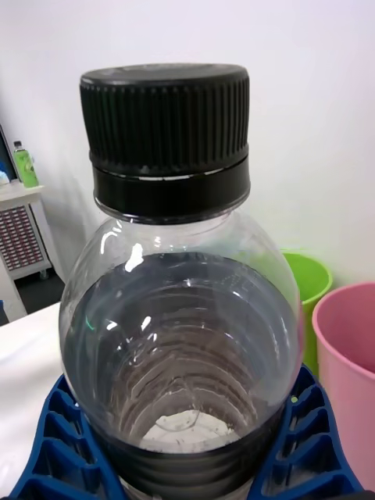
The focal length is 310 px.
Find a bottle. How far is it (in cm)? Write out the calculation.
Location: (23, 162)
Edge pixels: (17, 166), (32, 161)
Span in pixels = √((32 − 17)² + (166 − 161)²) = 16 px
Actual span ≈ 6.7 cm
Depth = focal length × actual span / span in pixels = 310 × 6.7 / 16 = 129.8 cm
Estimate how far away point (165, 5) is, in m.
0.523
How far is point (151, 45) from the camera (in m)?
0.589
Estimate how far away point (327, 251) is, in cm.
43.0
